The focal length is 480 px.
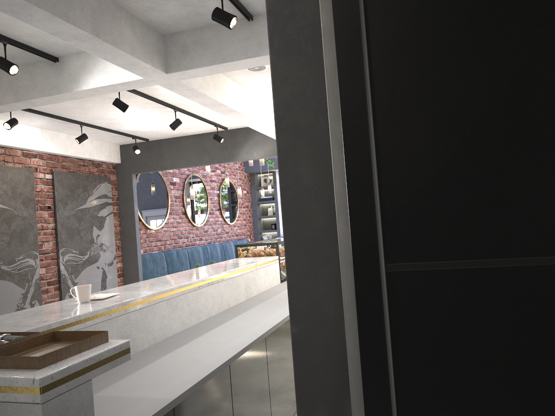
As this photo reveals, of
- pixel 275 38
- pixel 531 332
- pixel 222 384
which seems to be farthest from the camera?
pixel 222 384

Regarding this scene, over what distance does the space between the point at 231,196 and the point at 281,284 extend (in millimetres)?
7581

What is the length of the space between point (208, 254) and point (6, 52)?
23.8ft

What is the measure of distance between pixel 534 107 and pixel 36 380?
53.0 inches

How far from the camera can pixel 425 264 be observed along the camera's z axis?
960 millimetres

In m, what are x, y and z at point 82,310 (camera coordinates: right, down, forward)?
(-0.97, 0.49, 2.39)

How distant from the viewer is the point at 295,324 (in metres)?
1.06

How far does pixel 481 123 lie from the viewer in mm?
929

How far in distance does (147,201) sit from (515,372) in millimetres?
8387

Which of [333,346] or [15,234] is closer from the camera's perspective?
[333,346]

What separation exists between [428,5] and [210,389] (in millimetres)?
2026

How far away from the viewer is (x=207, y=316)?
3538mm

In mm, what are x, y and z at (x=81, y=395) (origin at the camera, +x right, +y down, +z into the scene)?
(-575, 537, 1412)

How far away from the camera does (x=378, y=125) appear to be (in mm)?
988

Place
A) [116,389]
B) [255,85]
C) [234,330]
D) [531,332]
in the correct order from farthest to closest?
[255,85], [234,330], [116,389], [531,332]

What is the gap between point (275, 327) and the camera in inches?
123

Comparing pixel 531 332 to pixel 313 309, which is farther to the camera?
pixel 313 309

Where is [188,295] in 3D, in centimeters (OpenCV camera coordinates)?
(-61, 57, 329)

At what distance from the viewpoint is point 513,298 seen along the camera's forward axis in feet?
2.99

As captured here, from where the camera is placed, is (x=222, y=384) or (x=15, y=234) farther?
(x=15, y=234)

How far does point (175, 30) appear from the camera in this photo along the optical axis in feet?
11.8

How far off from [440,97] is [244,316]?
2806 millimetres

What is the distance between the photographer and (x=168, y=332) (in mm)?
3011
